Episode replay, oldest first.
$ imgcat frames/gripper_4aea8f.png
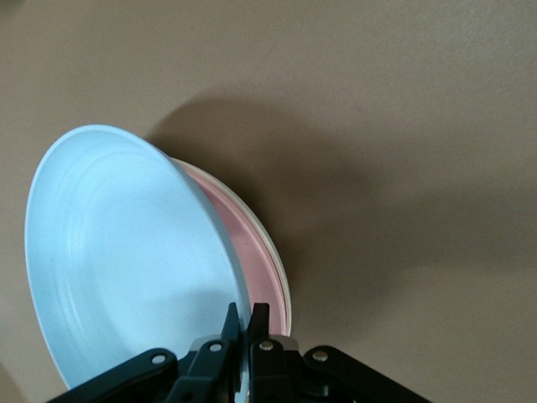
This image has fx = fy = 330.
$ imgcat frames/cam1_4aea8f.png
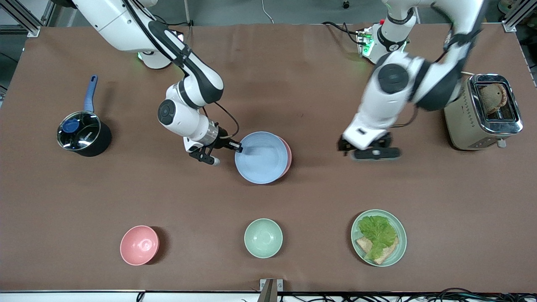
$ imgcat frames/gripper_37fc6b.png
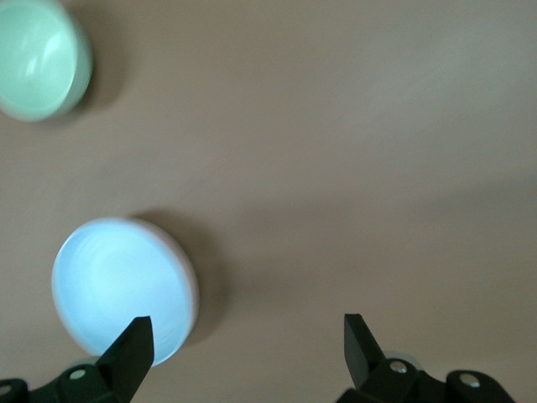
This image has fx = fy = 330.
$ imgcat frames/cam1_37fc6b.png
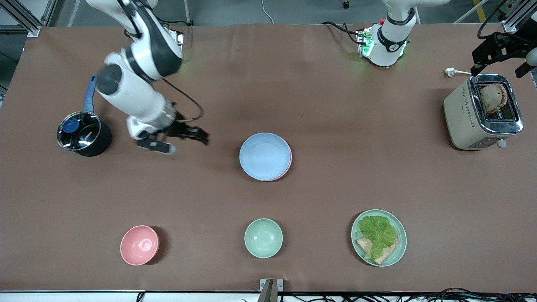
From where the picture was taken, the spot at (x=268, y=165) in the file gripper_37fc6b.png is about 38.8 cm away.
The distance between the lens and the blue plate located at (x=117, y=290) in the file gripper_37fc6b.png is 41.9 cm.
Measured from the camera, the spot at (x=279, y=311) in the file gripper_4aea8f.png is 19.6 cm away.
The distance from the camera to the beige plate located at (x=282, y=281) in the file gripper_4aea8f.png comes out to 19.8 cm.
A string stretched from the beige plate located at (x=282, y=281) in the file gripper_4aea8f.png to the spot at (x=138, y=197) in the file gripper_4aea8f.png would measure 10.3 cm.
